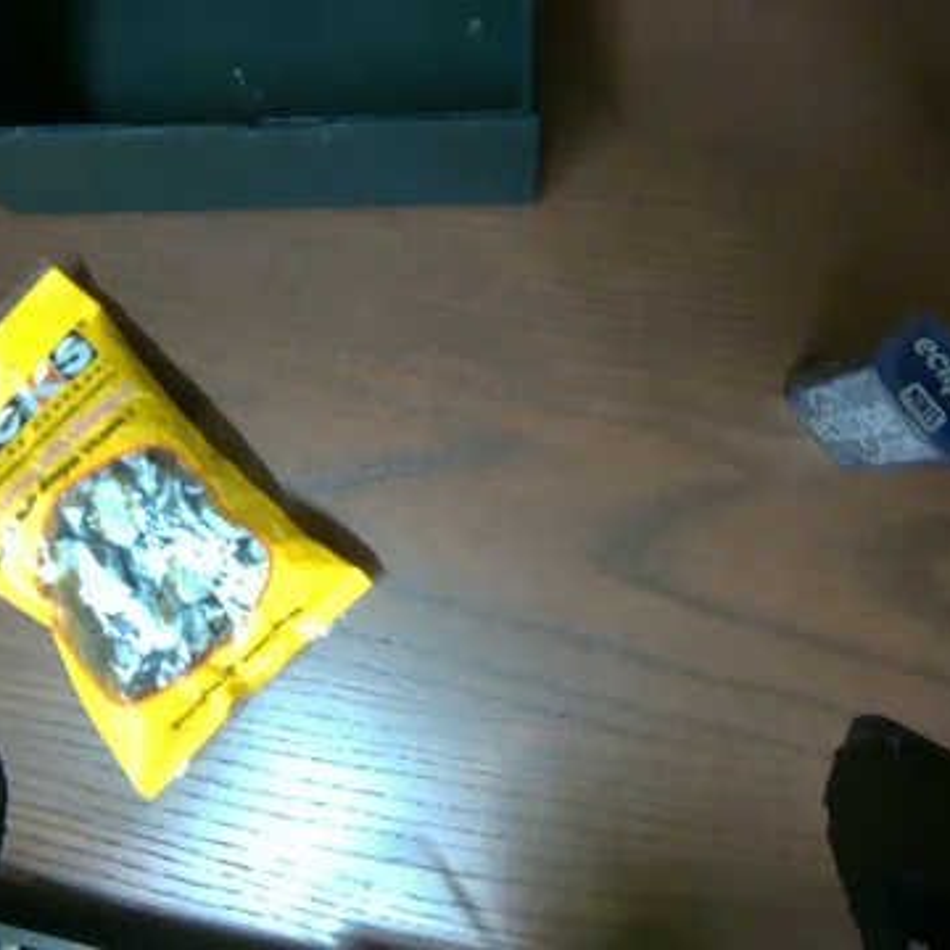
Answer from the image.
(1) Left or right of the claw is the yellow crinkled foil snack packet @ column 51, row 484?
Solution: left
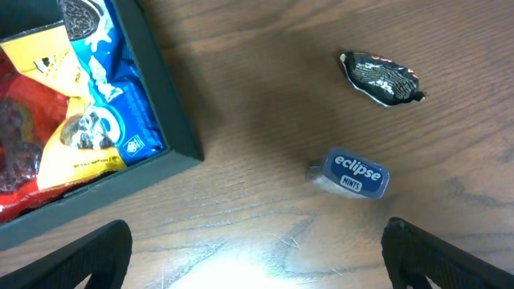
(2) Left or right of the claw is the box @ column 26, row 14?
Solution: left
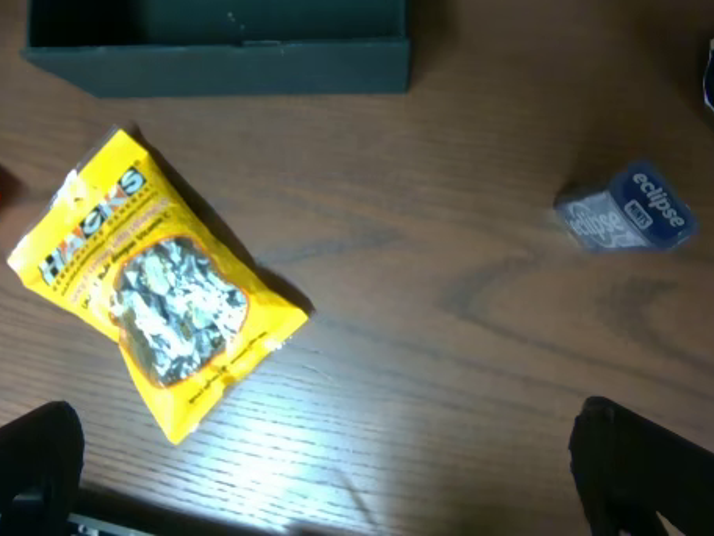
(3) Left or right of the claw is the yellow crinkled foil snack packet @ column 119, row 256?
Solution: left
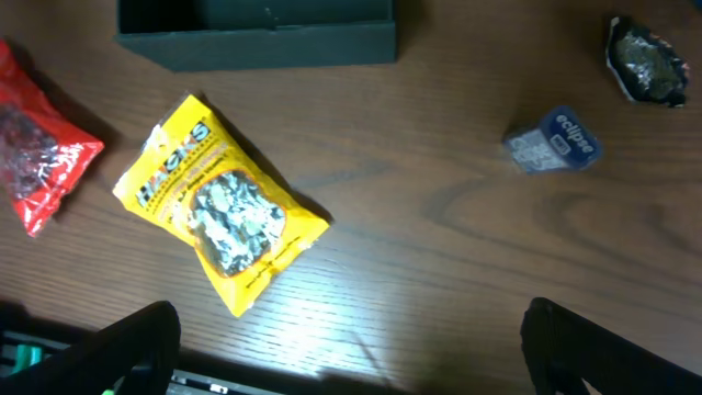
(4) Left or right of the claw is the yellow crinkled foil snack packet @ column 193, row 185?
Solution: left
